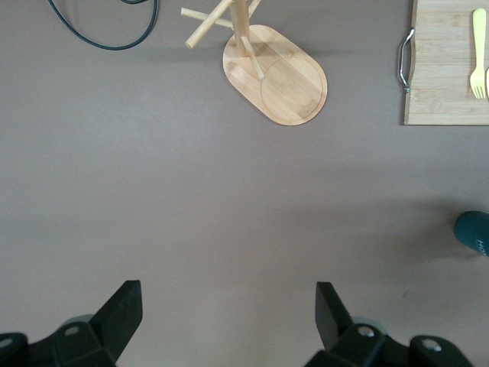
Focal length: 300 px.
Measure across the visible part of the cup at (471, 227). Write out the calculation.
Real span ≈ 7.6 cm
Edges: (471, 211), (471, 248)
Apparent span = 248 - 211 = 37 px
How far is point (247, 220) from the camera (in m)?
0.62
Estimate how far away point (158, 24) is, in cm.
56.8
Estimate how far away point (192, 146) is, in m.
0.60
